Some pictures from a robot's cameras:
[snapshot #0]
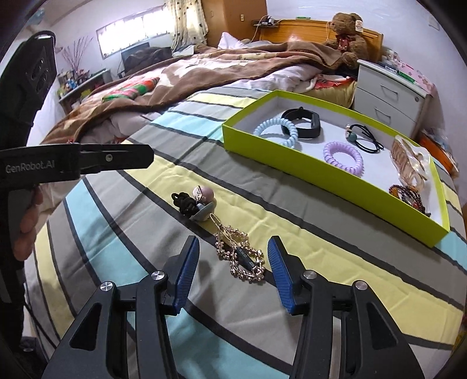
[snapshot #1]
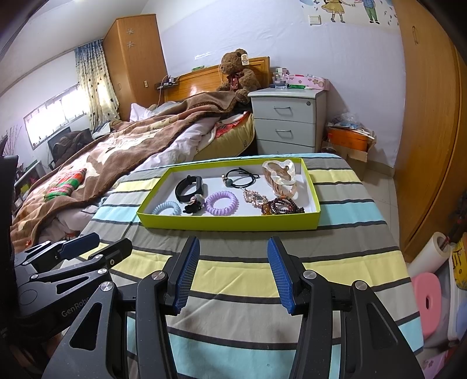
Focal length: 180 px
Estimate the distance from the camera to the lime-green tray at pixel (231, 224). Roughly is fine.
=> 240 mm
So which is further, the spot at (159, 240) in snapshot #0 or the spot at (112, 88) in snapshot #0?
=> the spot at (112, 88) in snapshot #0
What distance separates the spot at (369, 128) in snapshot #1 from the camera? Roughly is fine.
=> 953 mm
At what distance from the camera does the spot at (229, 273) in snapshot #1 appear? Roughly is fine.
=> 200 mm
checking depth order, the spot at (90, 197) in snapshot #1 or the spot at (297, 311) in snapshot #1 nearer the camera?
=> the spot at (297, 311) in snapshot #1
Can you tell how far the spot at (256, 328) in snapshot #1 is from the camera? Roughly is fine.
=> 142 mm
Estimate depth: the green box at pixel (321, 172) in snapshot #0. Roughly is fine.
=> 144 mm
